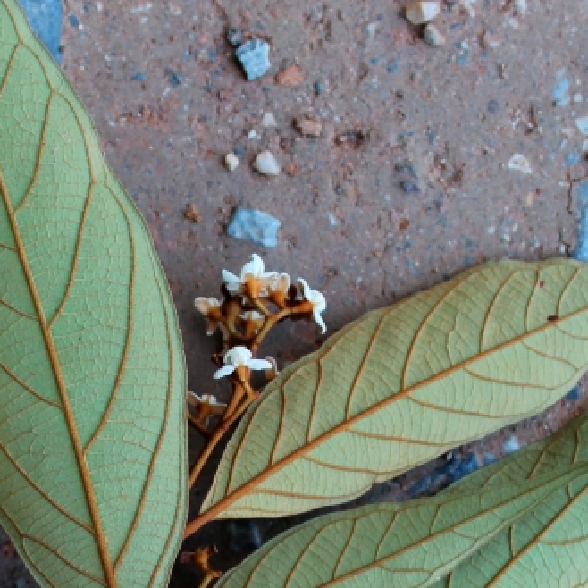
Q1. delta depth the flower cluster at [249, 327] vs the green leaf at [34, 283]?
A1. About 3.5 cm

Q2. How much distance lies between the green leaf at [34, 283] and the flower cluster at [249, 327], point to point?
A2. About 4.3 cm

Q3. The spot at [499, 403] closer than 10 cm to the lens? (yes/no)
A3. No

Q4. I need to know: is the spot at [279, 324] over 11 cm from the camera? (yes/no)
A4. Yes

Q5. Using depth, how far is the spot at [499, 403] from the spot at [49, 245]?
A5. About 6.3 cm

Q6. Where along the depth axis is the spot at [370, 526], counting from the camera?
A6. About 23.5 cm

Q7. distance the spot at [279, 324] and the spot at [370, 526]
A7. About 3.6 cm

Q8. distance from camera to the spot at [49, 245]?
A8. About 21.4 cm

